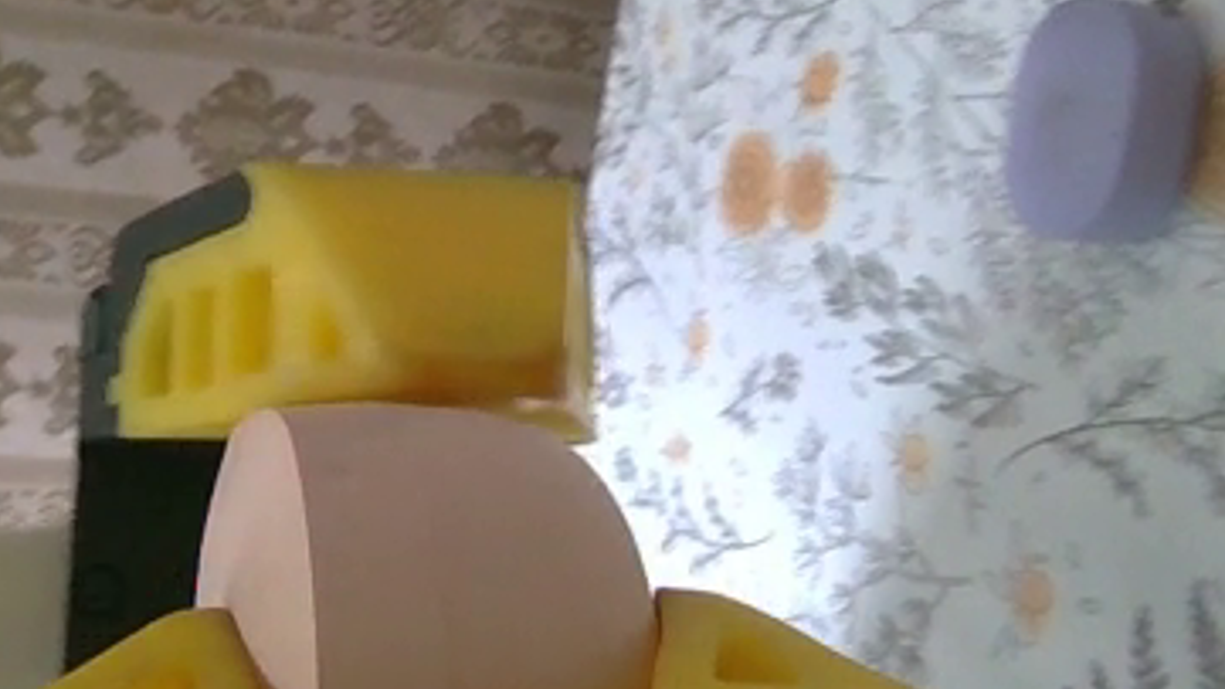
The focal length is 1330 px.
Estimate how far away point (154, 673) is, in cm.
8.2
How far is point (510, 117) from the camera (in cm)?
71.6
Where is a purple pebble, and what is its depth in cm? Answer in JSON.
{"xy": [1104, 123], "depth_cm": 30.5}
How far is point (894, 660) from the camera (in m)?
0.394
